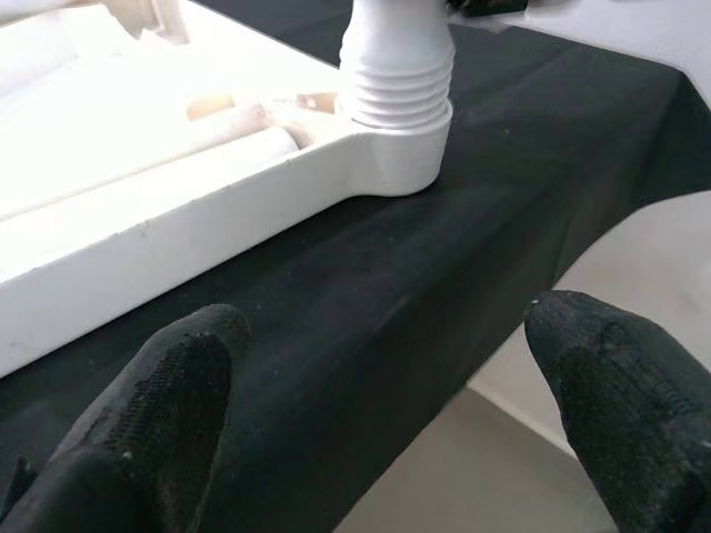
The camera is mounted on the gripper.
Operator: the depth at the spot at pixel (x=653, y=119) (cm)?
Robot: 30.8
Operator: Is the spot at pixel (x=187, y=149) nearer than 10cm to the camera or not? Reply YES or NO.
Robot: NO.
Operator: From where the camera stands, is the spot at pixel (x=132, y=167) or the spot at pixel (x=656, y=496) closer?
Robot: spot at pixel (x=656, y=496)
